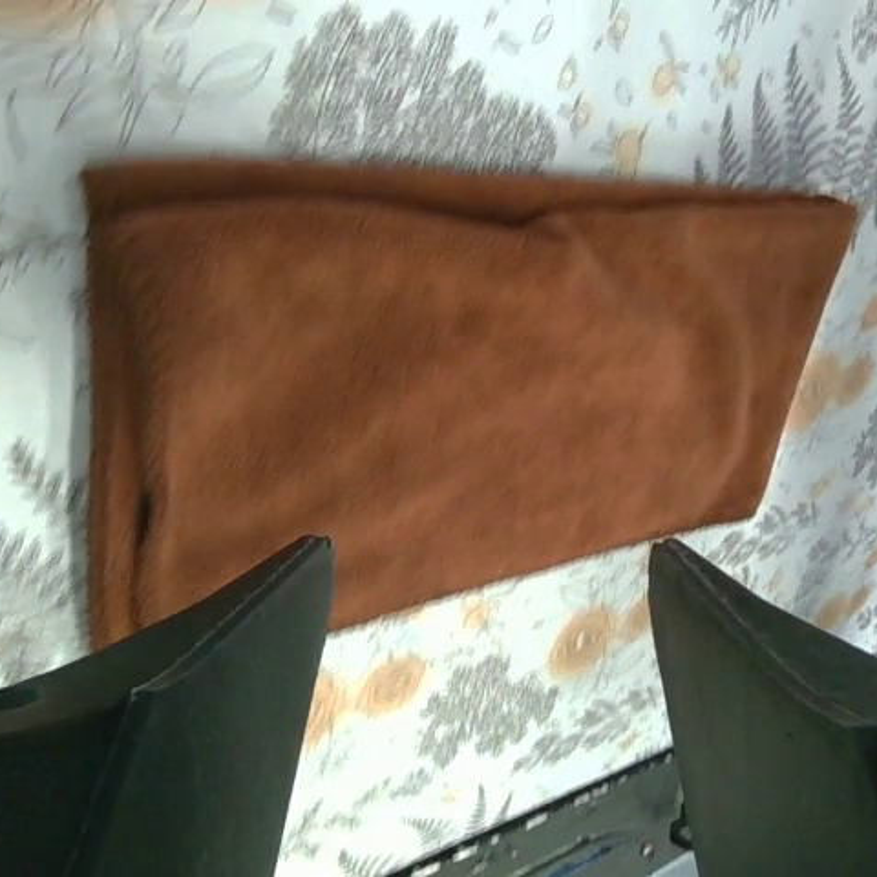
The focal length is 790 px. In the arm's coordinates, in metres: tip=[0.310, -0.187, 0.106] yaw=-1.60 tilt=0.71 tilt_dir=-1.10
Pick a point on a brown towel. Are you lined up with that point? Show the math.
Brown towel: pixel (452, 369)
Spot straight below the gripper: (290, 378)
Offset right in the picture ≈ 0.050 m
Offset up in the picture ≈ -0.012 m
Picture right, in the arm's axes = (cos(yaw), sin(yaw)) = (cos(-1.60), sin(-1.60)) = (-0.029, -1.000)
Picture up, in the arm's axes = (-sin(yaw), cos(yaw)) = (1.000, -0.029)
Move = offset right * picture right + offset up * picture up = 0.050 * (-0.029, -1.000) + (-0.012) * (1.000, -0.029) = (-0.013, -0.050) m
New position = tip + move = (0.310, -0.187) + (-0.013, -0.050) = (0.297, -0.237) m
Distance to move = sqrt((-0.013)^2 + (-0.050)^2) = 0.052 m
Lined up (within 0.02 m)? 0.052 >= 0.02, so no
